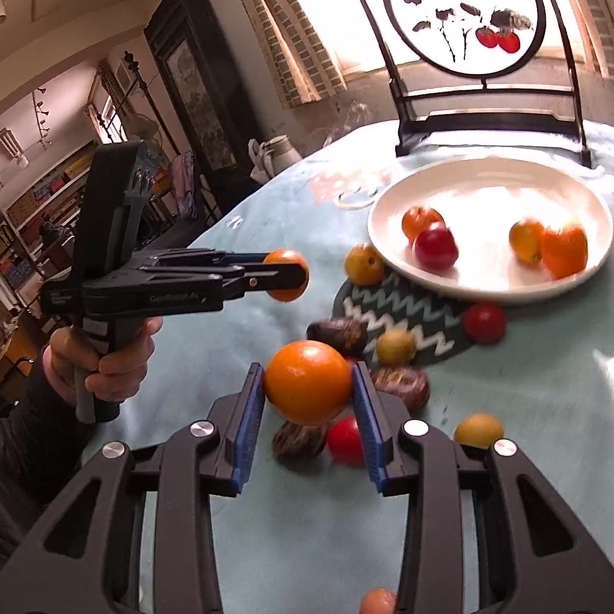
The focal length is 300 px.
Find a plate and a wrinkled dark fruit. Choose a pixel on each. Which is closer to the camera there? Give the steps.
Plate: at (481, 196), depth: about 30.6 cm
Wrinkled dark fruit: at (344, 334), depth: about 20.2 cm
Compare the depths: 20.2 < 30.6
Answer: wrinkled dark fruit
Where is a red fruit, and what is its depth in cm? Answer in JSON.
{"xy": [484, 318], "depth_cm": 17.8}
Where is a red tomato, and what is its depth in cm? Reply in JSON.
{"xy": [344, 445], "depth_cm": 15.2}
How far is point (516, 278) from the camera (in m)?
0.20
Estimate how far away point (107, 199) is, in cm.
13.7
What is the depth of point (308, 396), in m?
0.11
